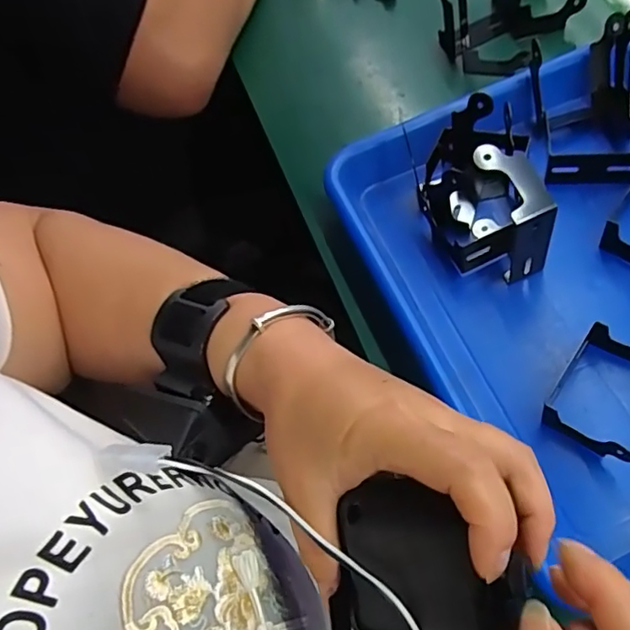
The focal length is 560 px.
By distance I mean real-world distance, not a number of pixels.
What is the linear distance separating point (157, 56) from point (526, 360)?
1.125 ft

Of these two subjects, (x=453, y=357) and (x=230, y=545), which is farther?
(x=453, y=357)

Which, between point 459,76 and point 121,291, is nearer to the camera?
point 121,291

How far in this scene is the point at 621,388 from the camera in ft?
0.94

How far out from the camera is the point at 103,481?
0.22m

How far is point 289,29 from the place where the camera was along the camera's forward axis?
55.9cm

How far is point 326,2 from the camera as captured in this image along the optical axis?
1.853 feet

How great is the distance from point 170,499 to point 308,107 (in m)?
0.35

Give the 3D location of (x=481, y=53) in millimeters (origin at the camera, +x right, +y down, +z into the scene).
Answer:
(140, -201, 474)

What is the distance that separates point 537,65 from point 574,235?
0.12 meters

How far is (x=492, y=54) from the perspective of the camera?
47.3cm

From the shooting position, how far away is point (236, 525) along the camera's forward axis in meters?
0.25

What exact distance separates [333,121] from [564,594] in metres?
0.40

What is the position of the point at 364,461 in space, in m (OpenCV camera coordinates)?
(0.020, 0.056, 0.201)

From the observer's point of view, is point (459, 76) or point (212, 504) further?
point (459, 76)

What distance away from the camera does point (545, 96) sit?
40.4 centimetres

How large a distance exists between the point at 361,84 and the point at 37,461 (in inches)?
15.26

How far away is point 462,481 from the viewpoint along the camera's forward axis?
17.2 centimetres

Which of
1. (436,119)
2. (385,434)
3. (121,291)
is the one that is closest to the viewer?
(385,434)

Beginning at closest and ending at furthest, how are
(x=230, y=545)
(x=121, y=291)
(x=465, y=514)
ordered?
(x=465, y=514), (x=230, y=545), (x=121, y=291)

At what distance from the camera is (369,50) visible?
1.673 feet

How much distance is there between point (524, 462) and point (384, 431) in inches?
2.19

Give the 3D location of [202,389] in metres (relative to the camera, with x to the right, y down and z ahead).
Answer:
(-0.050, 0.040, 0.282)
